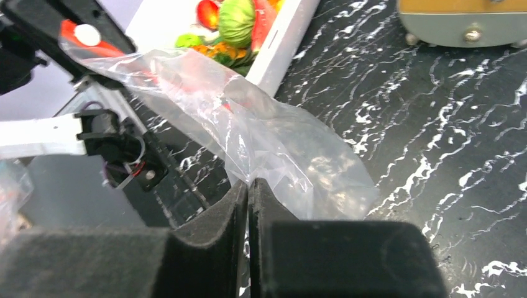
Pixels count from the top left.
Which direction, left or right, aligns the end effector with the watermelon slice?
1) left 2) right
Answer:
2
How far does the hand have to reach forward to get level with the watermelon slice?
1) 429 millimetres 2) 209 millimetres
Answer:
1
